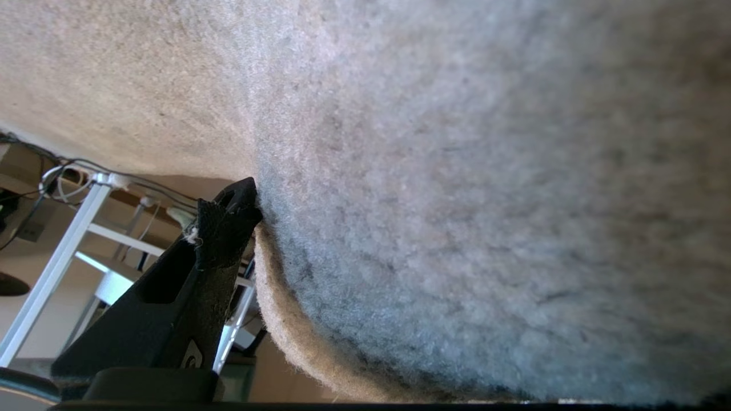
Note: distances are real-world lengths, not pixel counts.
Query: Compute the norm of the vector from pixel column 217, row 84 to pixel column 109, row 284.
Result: Approx. 139.5 centimetres.
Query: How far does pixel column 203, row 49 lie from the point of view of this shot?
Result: Approx. 17.2 centimetres.
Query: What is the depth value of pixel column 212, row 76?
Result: Approx. 19.2 centimetres.
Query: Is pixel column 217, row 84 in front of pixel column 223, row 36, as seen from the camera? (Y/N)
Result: N.
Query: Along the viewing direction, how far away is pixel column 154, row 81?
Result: Approx. 23.1 centimetres.
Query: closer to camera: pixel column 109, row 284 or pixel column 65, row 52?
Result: Pixel column 65, row 52.
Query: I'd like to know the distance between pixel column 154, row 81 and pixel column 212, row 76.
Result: Approx. 6.7 centimetres.
